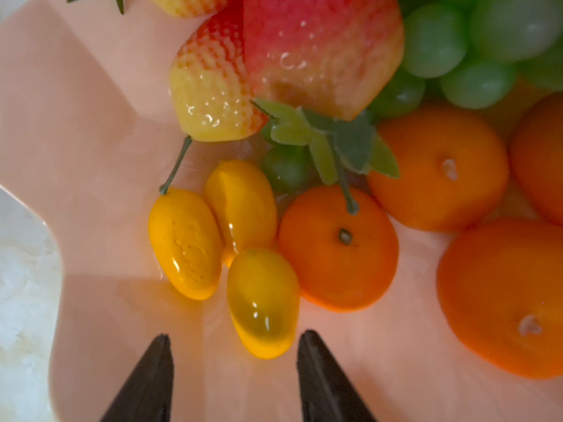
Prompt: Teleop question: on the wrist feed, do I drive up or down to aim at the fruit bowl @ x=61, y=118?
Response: Up.

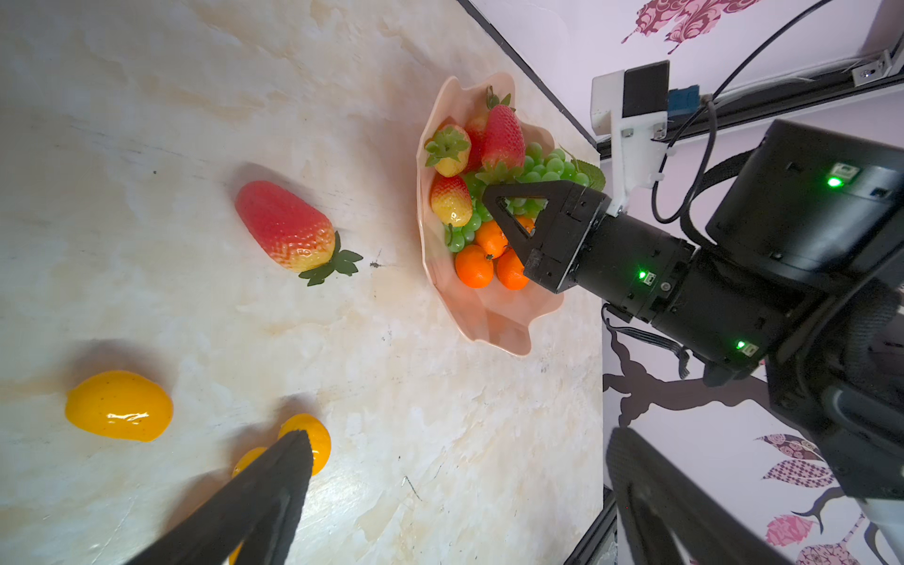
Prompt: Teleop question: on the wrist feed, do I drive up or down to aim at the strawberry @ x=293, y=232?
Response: Up.

